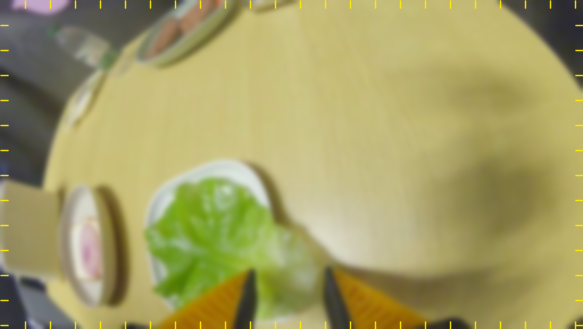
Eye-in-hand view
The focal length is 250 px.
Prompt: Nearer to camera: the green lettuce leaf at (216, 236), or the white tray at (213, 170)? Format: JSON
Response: {"result": "green lettuce leaf"}

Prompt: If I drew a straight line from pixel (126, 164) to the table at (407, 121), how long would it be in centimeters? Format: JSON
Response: {"result_cm": 33.9}

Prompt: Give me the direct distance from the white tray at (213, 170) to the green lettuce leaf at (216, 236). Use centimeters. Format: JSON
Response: {"result_cm": 6.9}

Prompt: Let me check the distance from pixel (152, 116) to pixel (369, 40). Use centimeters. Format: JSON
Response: {"result_cm": 29.3}

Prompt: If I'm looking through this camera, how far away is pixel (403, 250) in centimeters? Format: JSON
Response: {"result_cm": 14.5}

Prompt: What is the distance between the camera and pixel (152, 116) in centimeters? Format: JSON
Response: {"result_cm": 30.3}

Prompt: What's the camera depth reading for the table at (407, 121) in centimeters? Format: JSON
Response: {"result_cm": 17.4}

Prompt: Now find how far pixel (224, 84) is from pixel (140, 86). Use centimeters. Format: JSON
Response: {"result_cm": 21.9}

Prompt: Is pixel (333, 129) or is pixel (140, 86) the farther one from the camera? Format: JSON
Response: {"result": "pixel (140, 86)"}

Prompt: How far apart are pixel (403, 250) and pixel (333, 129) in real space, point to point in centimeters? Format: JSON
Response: {"result_cm": 11.6}

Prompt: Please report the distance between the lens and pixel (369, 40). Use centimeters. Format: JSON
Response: {"result_cm": 21.7}

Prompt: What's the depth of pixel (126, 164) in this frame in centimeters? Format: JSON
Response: {"result_cm": 29.2}

